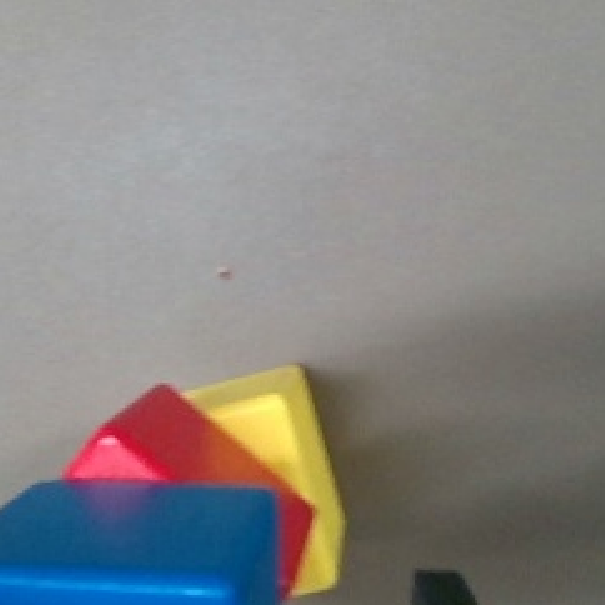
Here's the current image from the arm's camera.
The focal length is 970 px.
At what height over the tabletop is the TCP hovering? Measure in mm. 124
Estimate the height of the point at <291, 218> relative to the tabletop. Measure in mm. 0
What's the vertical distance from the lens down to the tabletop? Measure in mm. 281
